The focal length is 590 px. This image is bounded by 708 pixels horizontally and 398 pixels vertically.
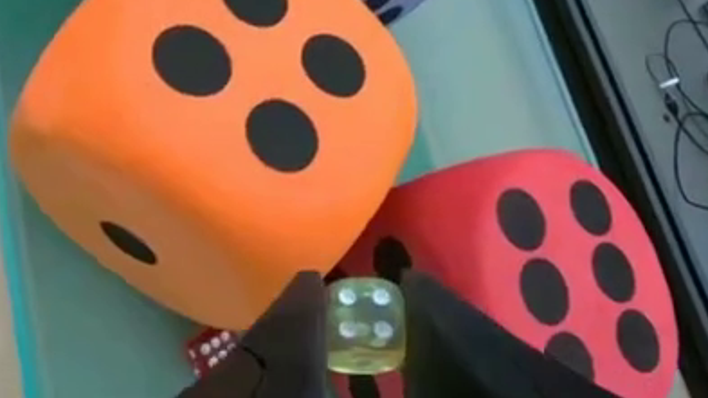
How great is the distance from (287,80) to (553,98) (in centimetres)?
22.0

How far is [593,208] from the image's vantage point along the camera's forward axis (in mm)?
169

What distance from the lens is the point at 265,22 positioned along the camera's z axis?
0.424 ft

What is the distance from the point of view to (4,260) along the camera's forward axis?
0.518 ft

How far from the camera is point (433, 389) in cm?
8.0

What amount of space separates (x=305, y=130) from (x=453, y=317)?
0.058 m

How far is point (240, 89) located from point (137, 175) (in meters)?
0.028

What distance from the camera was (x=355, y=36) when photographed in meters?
0.143

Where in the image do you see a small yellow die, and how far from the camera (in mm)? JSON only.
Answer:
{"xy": [363, 325], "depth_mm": 92}

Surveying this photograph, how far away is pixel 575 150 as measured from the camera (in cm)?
30.7

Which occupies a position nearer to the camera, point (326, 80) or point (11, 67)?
point (326, 80)

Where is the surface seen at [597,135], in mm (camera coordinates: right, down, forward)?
(127, -33, 320)

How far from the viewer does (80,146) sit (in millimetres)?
109

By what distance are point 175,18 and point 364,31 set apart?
4.9 cm

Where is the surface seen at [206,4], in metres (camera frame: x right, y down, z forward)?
(-0.032, -0.042, 0.122)

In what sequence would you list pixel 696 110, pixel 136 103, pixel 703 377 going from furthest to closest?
pixel 696 110 > pixel 703 377 > pixel 136 103

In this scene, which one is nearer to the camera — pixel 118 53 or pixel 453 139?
pixel 118 53

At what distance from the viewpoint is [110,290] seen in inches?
6.71
